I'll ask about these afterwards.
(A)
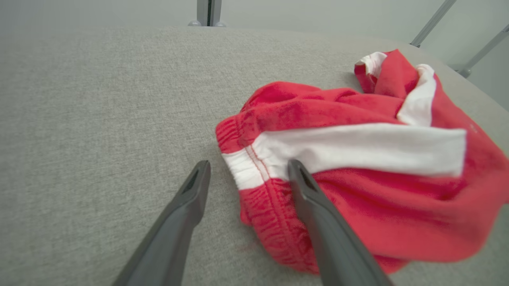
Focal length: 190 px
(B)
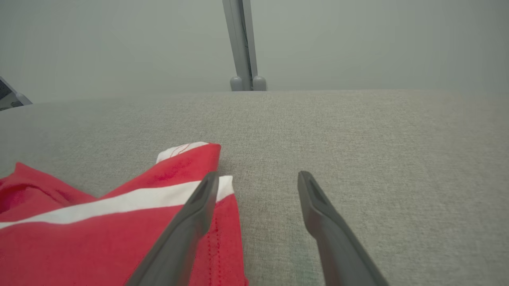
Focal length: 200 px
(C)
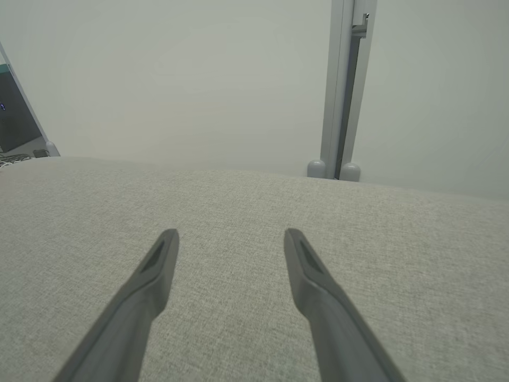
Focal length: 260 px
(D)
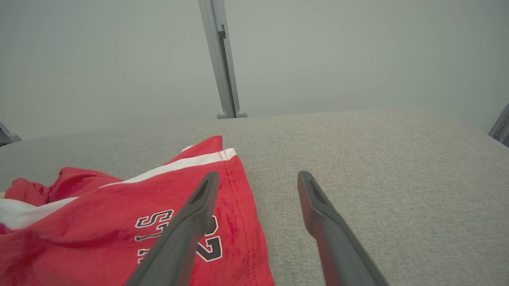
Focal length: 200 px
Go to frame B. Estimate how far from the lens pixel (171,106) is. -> 0.278 m.
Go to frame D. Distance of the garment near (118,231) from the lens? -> 0.145 m.
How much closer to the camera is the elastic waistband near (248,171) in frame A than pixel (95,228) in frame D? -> 0.044 m.
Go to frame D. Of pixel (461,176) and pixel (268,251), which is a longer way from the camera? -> Pixel (461,176).
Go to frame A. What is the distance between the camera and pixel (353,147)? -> 0.097 m.
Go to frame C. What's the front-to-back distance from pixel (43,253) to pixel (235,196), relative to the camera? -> 0.070 m.
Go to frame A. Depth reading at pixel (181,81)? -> 0.167 m.
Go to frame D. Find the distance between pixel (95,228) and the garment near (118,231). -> 0.017 m.
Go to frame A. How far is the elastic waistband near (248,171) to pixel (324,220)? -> 0.044 m.
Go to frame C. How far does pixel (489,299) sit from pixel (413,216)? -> 0.083 m.
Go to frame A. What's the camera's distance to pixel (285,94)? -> 0.123 m.
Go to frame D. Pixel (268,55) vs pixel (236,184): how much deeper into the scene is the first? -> 0.408 m.
